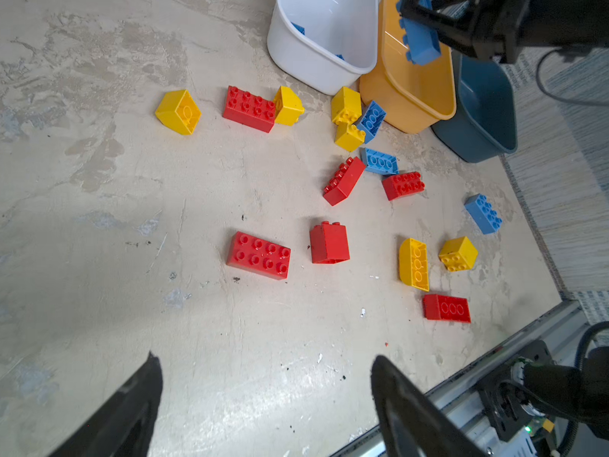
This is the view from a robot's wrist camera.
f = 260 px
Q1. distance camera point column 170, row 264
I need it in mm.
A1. 233

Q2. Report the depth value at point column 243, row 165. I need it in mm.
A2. 303

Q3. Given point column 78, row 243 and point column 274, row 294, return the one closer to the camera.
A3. point column 78, row 243

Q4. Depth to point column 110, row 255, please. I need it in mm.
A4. 209

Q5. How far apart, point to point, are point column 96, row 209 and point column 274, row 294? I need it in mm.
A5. 193

